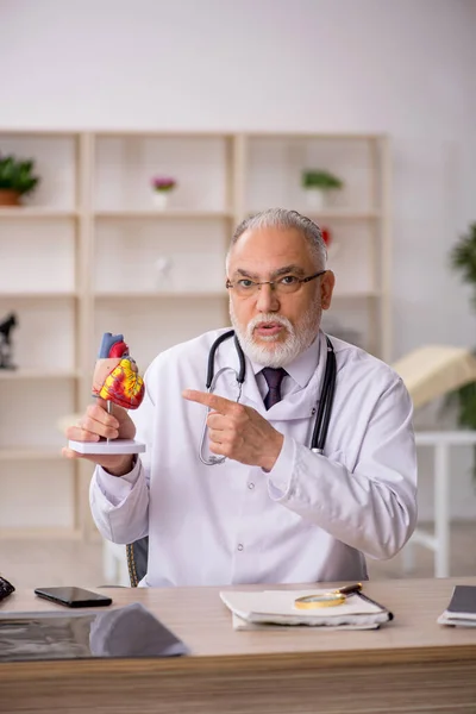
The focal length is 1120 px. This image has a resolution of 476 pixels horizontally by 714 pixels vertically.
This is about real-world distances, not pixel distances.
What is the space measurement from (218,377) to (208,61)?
4.50m

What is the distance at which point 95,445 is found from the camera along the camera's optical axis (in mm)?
1897

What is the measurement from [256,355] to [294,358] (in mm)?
76

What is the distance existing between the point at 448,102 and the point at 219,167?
4.64ft

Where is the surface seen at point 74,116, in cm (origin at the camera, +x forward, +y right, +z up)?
(630, -92, 136)

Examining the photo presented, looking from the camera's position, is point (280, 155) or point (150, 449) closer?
point (150, 449)

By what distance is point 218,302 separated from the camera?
6.52 metres

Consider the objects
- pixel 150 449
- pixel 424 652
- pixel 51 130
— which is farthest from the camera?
pixel 51 130

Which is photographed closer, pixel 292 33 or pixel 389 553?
pixel 389 553

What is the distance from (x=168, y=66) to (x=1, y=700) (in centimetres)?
535

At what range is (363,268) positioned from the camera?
659 centimetres

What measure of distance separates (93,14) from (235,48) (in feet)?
2.69

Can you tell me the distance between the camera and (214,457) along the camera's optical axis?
214 centimetres

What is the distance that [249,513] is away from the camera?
2090mm

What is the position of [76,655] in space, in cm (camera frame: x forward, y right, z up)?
(145, -21, -39)

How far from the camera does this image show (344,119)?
6508 mm

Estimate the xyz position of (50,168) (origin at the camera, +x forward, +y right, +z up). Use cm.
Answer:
(635, -107, 107)

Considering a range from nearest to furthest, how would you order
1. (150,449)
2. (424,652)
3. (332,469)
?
(424,652) → (332,469) → (150,449)

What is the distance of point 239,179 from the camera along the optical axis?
621 cm

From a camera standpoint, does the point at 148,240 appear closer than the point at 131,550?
No

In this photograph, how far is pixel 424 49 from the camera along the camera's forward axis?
6.57 metres

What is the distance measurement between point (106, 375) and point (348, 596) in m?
0.55

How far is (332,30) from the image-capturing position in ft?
21.2
